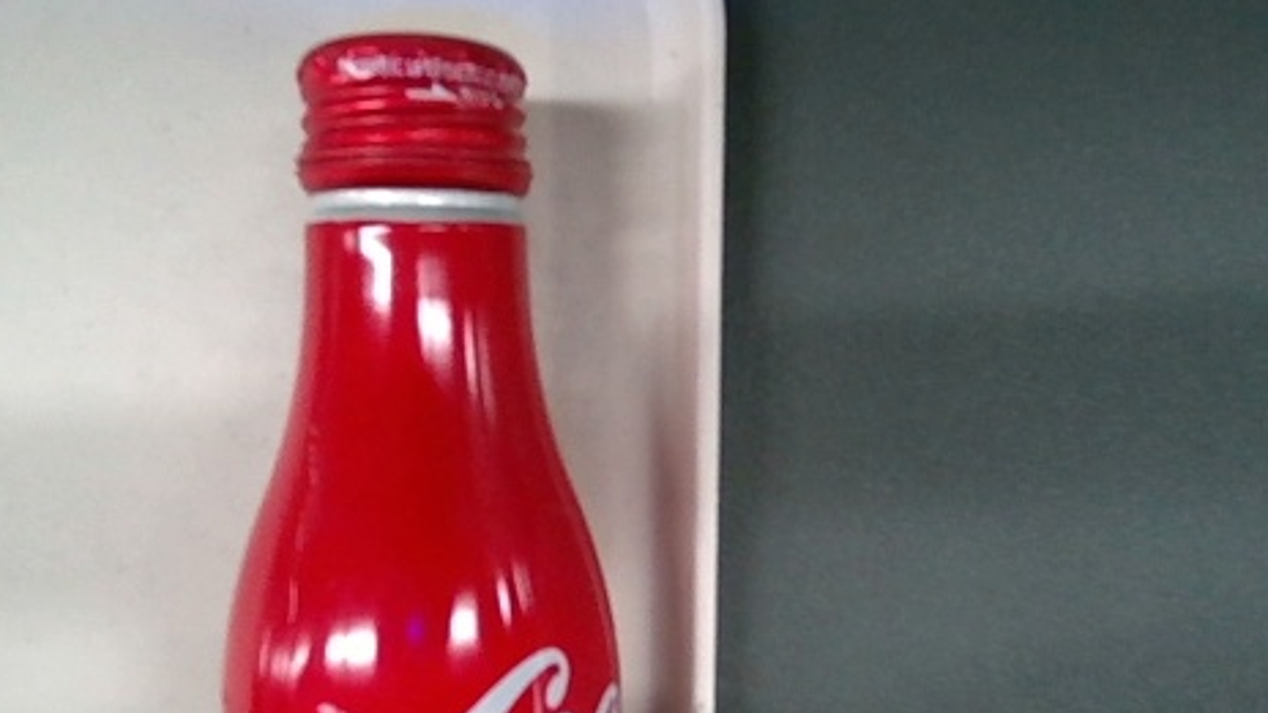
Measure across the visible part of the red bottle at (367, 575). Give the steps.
Physical size ≈ 4.4 cm
Edge pixels: (241, 575), (599, 575)
Size in pixels = 599 - 241 = 358 px
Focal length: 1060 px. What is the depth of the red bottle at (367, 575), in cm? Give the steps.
Distance = focal length * physical size / size in pixels = 1060 * 4.4 / 358 = 13.0 cm
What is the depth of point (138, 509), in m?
0.169
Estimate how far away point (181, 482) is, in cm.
16.8
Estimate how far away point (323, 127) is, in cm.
12.3
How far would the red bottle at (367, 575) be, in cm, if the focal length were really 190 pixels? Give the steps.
Distance = focal length * physical size / size in pixels = 190 * 4.4 / 358 = 2.3 cm
